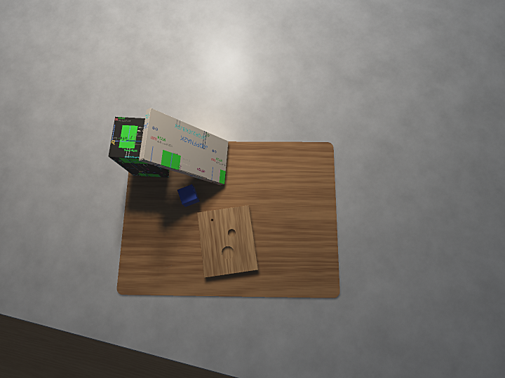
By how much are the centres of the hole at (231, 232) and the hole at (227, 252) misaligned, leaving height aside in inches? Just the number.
1.6
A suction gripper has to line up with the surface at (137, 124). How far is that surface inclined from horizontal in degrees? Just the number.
0
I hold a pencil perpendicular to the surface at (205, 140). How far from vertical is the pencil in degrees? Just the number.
48
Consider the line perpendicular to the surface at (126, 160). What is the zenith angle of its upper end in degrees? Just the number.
89
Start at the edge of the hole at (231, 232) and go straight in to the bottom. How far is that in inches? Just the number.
0.3
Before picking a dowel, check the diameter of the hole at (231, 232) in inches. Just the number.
0.6
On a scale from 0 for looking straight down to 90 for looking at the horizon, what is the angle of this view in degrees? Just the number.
13
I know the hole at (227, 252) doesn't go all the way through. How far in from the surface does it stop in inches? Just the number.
0.2
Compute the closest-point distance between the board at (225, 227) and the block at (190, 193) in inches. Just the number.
0.9
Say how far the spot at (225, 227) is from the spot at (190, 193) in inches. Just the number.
4.0
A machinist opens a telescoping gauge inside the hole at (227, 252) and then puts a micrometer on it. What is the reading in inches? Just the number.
1.0
